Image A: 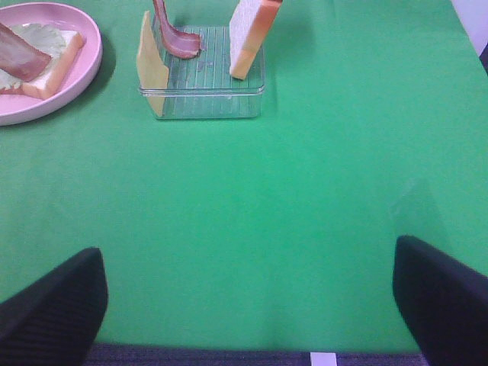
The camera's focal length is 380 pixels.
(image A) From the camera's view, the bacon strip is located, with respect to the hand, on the left.
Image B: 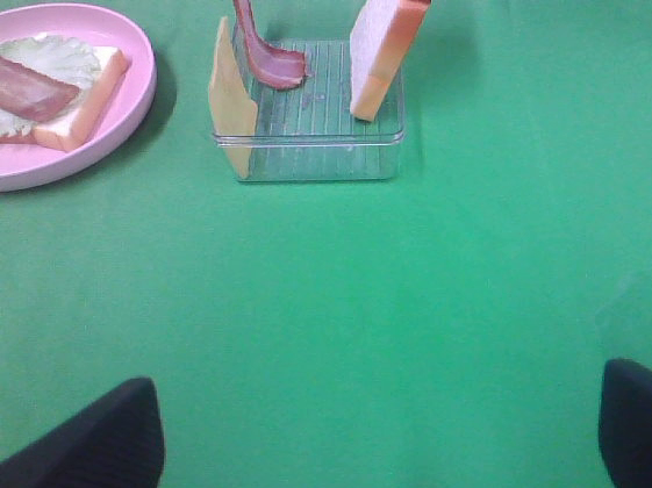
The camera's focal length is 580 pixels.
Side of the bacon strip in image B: left.
